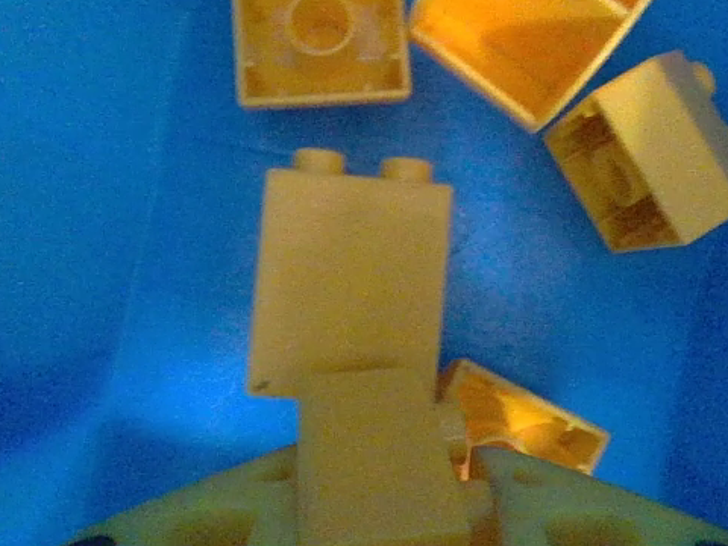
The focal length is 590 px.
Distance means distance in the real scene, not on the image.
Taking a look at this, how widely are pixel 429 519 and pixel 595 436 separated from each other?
5.5 cm

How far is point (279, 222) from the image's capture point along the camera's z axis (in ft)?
0.33

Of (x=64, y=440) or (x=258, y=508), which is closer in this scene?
(x=258, y=508)

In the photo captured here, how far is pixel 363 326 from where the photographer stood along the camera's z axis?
0.10 meters

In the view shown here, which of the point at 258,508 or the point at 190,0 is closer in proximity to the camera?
the point at 258,508

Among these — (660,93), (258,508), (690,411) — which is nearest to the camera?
(258,508)

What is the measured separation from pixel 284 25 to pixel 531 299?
0.256 feet

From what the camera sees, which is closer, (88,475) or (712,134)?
(712,134)

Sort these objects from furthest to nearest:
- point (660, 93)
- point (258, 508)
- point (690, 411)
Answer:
point (690, 411), point (660, 93), point (258, 508)

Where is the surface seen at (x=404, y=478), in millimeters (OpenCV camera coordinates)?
(5, 25, 72)

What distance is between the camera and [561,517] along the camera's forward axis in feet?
0.22

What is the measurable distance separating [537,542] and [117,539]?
4.5 cm

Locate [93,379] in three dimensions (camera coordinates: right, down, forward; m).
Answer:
(-0.058, 0.023, 0.128)

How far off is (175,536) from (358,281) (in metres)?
0.05

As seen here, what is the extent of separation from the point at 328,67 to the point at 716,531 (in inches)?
3.89

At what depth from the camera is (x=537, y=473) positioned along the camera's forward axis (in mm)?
79

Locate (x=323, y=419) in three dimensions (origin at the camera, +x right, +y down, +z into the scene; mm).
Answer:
(-5, 20, 81)

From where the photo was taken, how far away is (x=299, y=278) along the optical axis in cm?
10.1

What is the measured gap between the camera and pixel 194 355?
0.433 feet

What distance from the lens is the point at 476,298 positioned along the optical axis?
0.13 m

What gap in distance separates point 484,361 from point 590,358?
0.078ft

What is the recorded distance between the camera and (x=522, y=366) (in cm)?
13.1

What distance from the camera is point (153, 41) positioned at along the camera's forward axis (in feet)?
0.42
